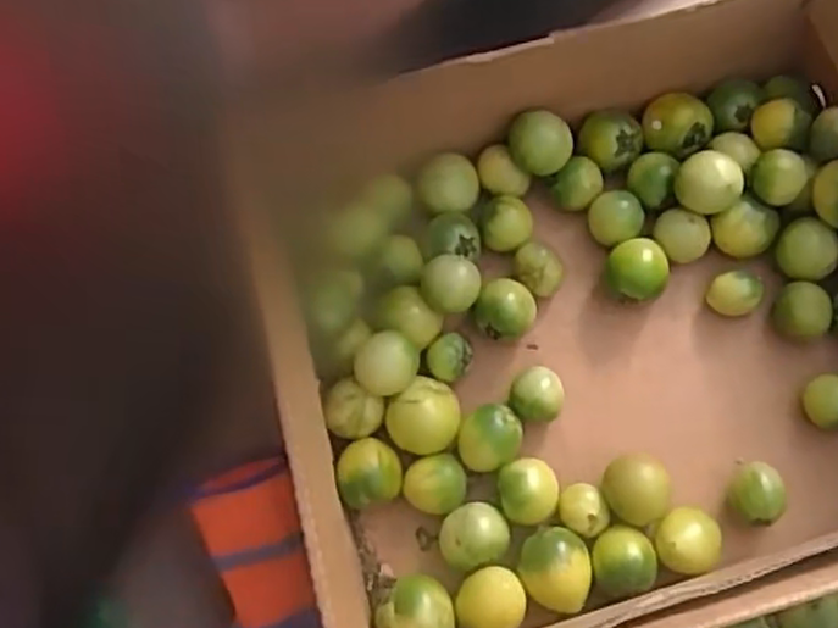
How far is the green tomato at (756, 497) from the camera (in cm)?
47.5
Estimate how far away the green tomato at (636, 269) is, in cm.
50.3
